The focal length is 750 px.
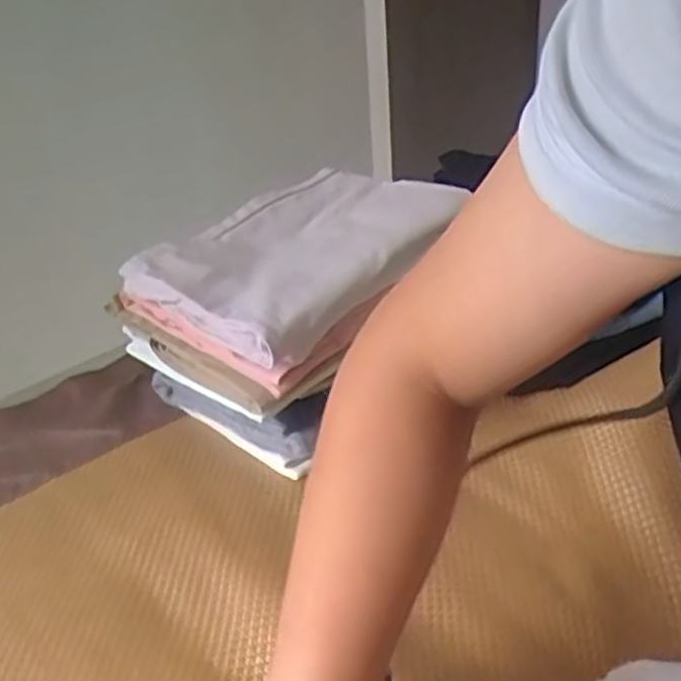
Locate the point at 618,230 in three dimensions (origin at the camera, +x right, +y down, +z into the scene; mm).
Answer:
(79, -31, 214)

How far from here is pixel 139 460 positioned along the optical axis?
2.080ft

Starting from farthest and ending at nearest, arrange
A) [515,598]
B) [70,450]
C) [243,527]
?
[70,450], [243,527], [515,598]

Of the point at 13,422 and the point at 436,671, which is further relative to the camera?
the point at 13,422

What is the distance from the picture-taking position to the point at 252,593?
1.653 feet

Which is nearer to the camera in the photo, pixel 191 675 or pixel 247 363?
pixel 191 675

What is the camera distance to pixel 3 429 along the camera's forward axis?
67.8 centimetres

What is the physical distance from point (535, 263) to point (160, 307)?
1.341 feet

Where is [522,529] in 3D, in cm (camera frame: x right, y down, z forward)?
(13.4, 14.0, 54.9)

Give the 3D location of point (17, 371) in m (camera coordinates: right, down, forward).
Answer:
(-0.656, 0.063, 1.509)

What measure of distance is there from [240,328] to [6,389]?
1.179m

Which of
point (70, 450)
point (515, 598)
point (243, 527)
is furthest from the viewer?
point (70, 450)

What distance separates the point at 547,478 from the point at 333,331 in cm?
20.4

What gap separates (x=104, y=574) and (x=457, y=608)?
249 mm

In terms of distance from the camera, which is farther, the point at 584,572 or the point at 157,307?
the point at 157,307

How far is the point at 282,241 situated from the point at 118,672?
14.15 inches

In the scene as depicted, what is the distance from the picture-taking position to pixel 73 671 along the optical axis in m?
0.461

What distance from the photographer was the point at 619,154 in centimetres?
20.5

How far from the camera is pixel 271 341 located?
20.33 inches

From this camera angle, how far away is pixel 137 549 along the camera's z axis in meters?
0.546

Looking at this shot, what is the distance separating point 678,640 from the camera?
0.476 meters

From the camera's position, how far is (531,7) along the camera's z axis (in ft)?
7.344

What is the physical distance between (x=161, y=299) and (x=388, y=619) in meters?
0.342
